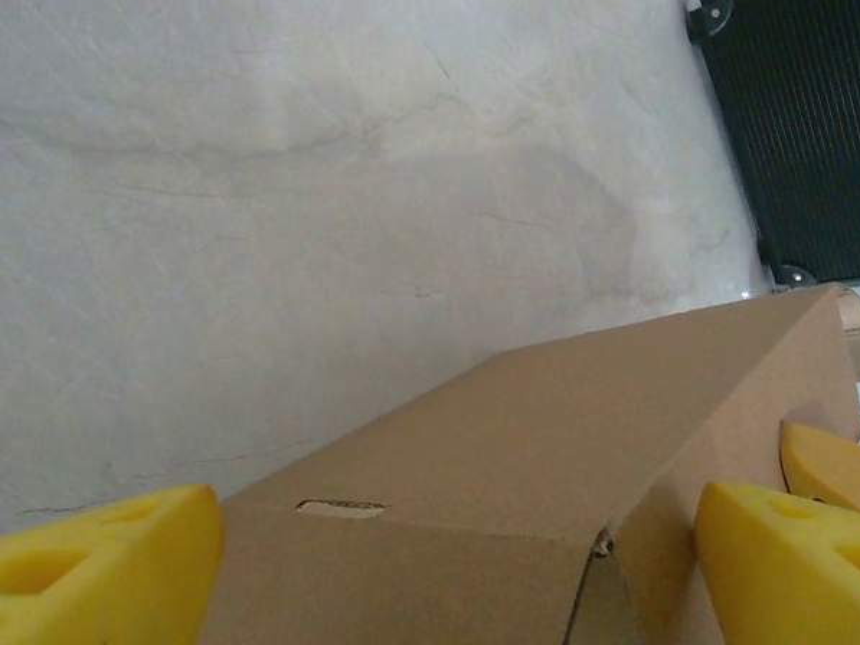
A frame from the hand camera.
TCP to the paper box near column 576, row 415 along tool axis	4 cm.
